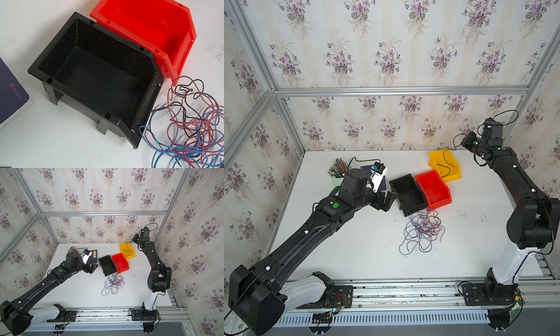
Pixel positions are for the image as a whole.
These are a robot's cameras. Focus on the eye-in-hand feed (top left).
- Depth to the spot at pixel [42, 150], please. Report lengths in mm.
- 326mm
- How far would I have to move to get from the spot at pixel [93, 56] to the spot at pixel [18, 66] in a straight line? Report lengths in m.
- 0.132m
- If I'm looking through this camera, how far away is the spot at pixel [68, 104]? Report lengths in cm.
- 34.6cm
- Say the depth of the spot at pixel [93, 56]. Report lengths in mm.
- 391mm
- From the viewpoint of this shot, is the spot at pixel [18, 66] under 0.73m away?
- yes
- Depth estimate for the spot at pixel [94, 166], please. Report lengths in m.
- 0.327m
